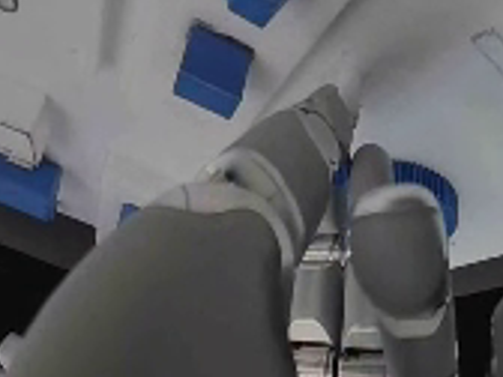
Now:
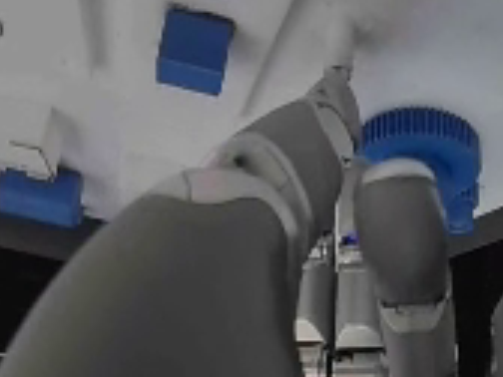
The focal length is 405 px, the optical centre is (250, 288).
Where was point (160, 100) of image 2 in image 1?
[166, 110]
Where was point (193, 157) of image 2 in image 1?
[184, 168]
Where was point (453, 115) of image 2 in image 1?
[439, 174]
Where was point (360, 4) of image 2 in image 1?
[374, 59]
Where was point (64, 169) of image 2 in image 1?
[46, 160]
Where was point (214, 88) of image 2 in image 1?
[227, 111]
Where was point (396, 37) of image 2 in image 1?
[399, 96]
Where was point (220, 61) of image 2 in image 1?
[238, 86]
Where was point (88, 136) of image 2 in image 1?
[77, 131]
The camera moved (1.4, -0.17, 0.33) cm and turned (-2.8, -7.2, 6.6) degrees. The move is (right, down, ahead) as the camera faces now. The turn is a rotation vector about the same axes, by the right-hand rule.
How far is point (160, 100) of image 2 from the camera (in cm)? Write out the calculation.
In image 1: (166, 110)
Lens distortion: too large to triangulate
Depth by eye ≈ 16.4 cm
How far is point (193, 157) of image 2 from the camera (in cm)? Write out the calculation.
In image 1: (184, 168)
Lens distortion: too large to triangulate
Depth by eye ≈ 22.1 cm
